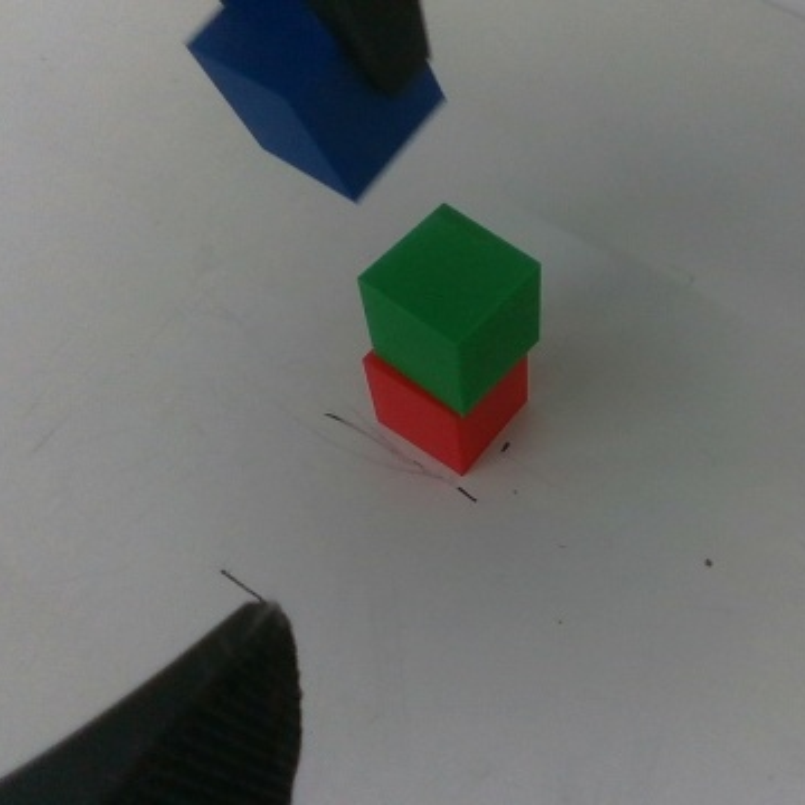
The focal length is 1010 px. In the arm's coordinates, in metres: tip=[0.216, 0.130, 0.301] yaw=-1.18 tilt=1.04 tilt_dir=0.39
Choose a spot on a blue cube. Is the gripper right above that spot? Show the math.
Blue cube: pixel (314, 110)
Going straight down, the gripper lands: below the image
Gap right in the image ~ -0.067 m
Gap up in the image ~ 0.196 m
Image right, in the arm's axes = (cos(yaw), sin(yaw)) = (cos(-1.18), sin(-1.18)) = (0.381, -0.925)
Image up, in the arm's axes = (-sin(yaw), cos(yaw)) = (0.925, 0.381)
Move = gap right * image right + gap up * image up = -0.067 * (0.381, -0.925) + 0.196 * (0.925, 0.381) = (0.156, 0.137) m
Goal = tip + move = (0.216, 0.130) + (0.156, 0.137) = (0.372, 0.267) m
Length of the move = sqrt(0.156**2 + 0.137**2) = 0.208 m
Lined up (within 0.02 m)? 0.208 >= 0.02, so no
